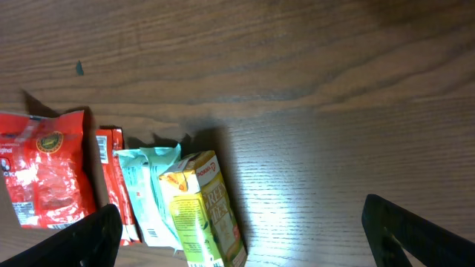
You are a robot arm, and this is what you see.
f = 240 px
In a horizontally flipped copy of this photo, is the package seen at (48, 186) to the left or right of the pale green packet seen at (160, 236)?
Right
Horizontally speaking, is the pale green packet seen at (160, 236) between the package and the left edge of the image?
No
If this image loads line by line from the top down, which of the red packet seen at (109, 137) or the package appears on screen first?
The red packet
